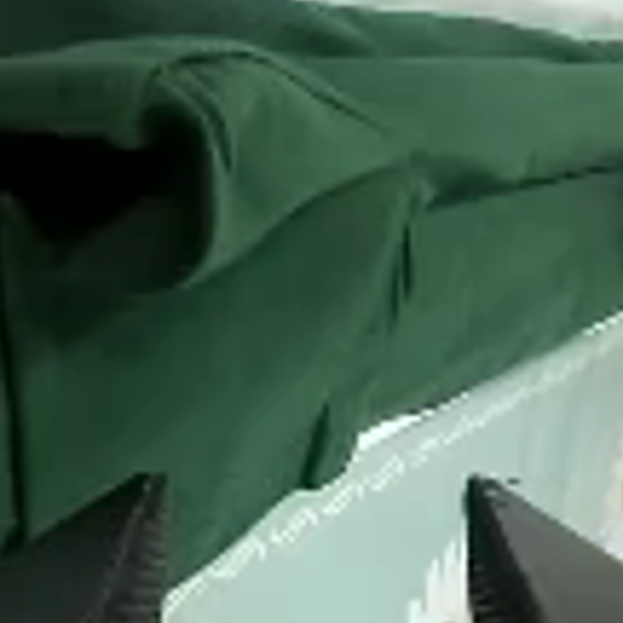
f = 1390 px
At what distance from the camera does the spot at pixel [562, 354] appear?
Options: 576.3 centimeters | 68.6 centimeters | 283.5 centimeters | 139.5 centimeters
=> 68.6 centimeters
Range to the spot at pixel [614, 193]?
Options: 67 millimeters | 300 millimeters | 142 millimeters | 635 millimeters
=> 635 millimeters
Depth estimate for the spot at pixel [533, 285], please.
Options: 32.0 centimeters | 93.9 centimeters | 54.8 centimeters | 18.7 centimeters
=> 54.8 centimeters
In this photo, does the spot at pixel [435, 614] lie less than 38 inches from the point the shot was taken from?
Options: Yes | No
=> Yes
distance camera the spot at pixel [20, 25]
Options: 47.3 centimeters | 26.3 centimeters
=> 26.3 centimeters
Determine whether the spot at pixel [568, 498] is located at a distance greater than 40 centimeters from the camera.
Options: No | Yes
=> Yes
